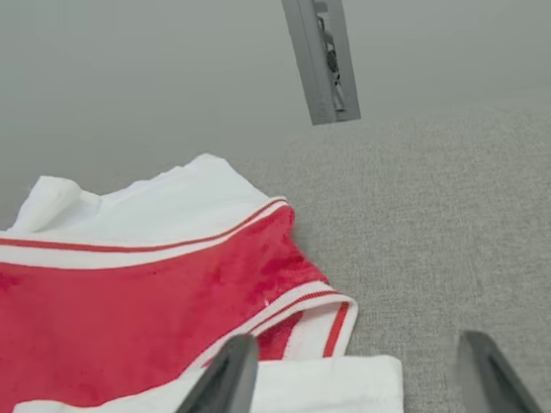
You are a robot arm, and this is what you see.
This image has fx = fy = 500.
**Question:** Can you tell how far the spot at pixel (190,346) is from the camera?
(A) 29.3in
(B) 15.1in
(C) 7.8in
**Answer:** C

**Question:** How far away from the viewer does the spot at pixel (151,54) sit?
(A) 56.8in
(B) 27.2in
**Answer:** B

**Question:** What's the z-distance of the spot at pixel (38,71) from the camera?
(A) 15.6in
(B) 28.7in
**Answer:** B

**Question:** Tell me if the spot at pixel (446,53) is farther away than the spot at pixel (401,364).
(A) Yes
(B) No
**Answer:** A

**Question:** For this image, determine the depth of the spot at pixel (539,384).
(A) 5.6in
(B) 12.1in
**Answer:** A

**Question:** Roughly how far is the spot at pixel (401,364) from the spot at pixel (446,53) in the actual scene?
(A) 29.6in
(B) 21.1in
**Answer:** B

**Question:** Please report the distance between the lens and the spot at pixel (175,369).
(A) 15.3in
(B) 7.4in
(C) 3.6in
(D) 31.5in
**Answer:** B

**Question:** need distance the spot at pixel (38,71) to the spot at pixel (190,346)
(A) 24.9in
(B) 6.2in
(C) 3.1in
(D) 12.5in
**Answer:** A

